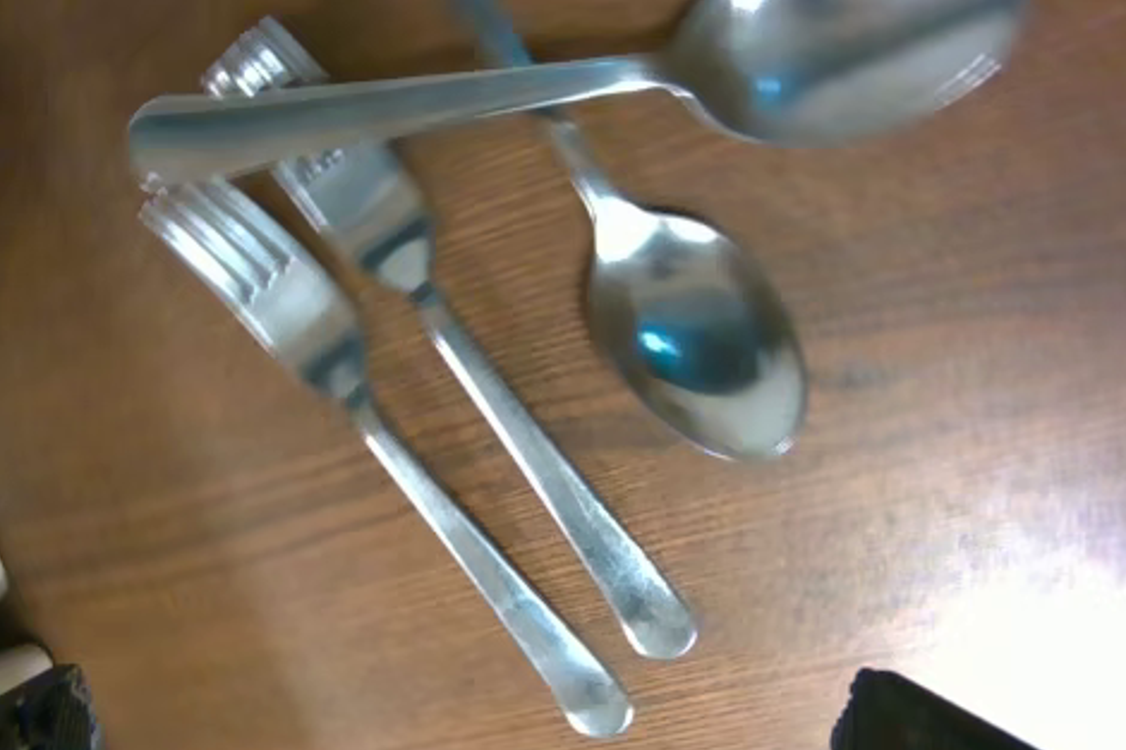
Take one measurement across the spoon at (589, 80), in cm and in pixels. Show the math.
True size ≈ 20.6 cm
Edges: (147, 105), (1005, 57)
Size in the image = √((1005 − 147)² + (105 − 57)²) = 859 px
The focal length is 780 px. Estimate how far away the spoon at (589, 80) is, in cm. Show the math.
Distance = focal length × true size / size in the image = 780 × 20.6 / 859 = 18.7 cm
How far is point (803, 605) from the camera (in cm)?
20.9
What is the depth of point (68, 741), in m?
0.088
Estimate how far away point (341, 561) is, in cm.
22.9
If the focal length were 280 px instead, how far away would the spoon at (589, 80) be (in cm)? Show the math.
Distance = focal length × true size / size in the image = 280 × 20.6 / 859 = 6.7 cm
